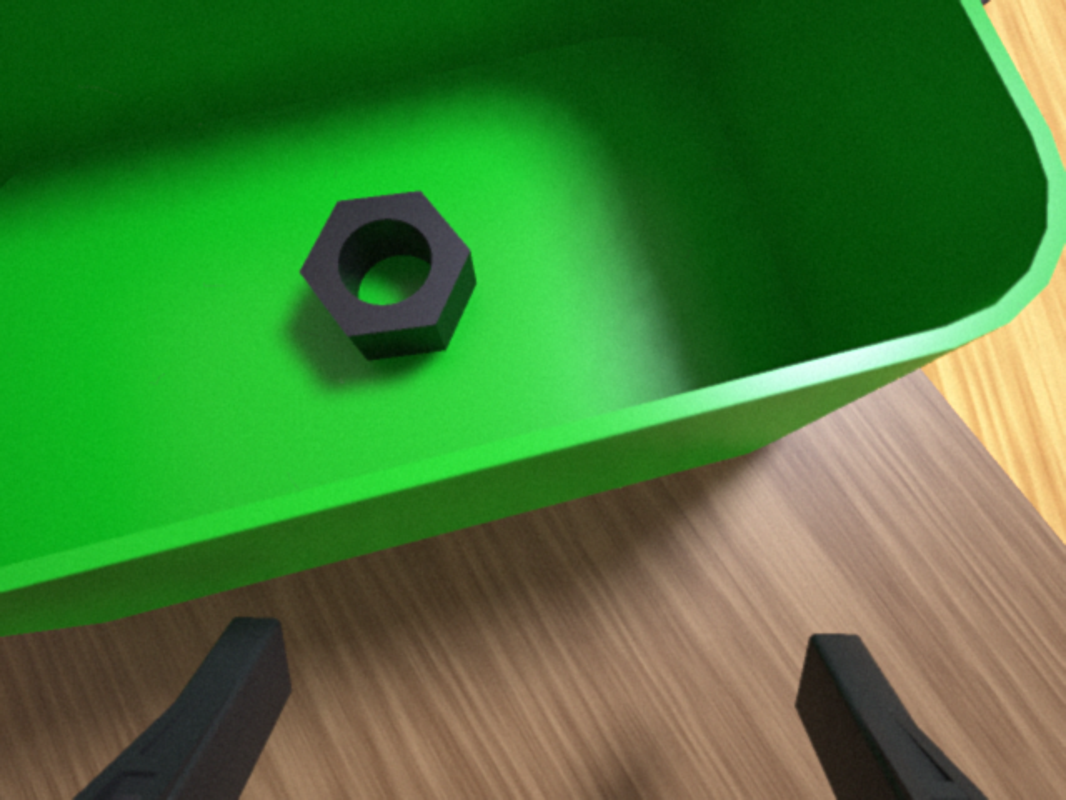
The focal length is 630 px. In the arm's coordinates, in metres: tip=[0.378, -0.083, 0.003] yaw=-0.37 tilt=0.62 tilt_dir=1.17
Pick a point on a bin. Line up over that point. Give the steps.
Bin: pixel (577, 214)
Where the gripper would land if lowered straight down: (538, 632)
Offset right in the image: about 0.009 m
Offset up in the image: about 0.119 m
Image right, in the arm's axes = (cos(yaw), sin(yaw)) = (cos(-0.37), sin(-0.37)) = (0.932, -0.362)
Image up, in the arm's axes = (-sin(yaw), cos(yaw)) = (0.362, 0.932)
Move = offset right * image right + offset up * image up = 0.009 * (0.932, -0.362) + 0.119 * (0.362, 0.932) = (0.051, 0.108) m
Target = tip + move = (0.378, -0.083) + (0.051, 0.108) = (0.429, 0.025) m
Length of the move = sqrt(0.051^2 + 0.108^2) = 0.119 m
Lined up before moving (within 0.02 m)? 0.119 >= 0.02, so no
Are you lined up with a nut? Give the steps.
Nut: pixel (378, 240)
Where the gripper would land if lowered straight down: (538, 632)
Offset right in the image: about -0.046 m
Offset up in the image: about 0.103 m
Image right, in the arm's axes = (cos(yaw), sin(yaw)) = (cos(-0.37), sin(-0.37)) = (0.932, -0.362)
Image up, in the arm's axes = (-sin(yaw), cos(yaw)) = (0.362, 0.932)
Move = offset right * image right + offset up * image up = -0.046 * (0.932, -0.362) + 0.103 * (0.362, 0.932) = (-0.006, 0.113) m
Target = tip + move = (0.378, -0.083) + (-0.006, 0.113) = (0.372, 0.030) m
Length of the move = sqrt((-0.006)^2 + 0.113^2) = 0.113 m
Lined up (within 0.02 m)? 0.113 >= 0.02, so no
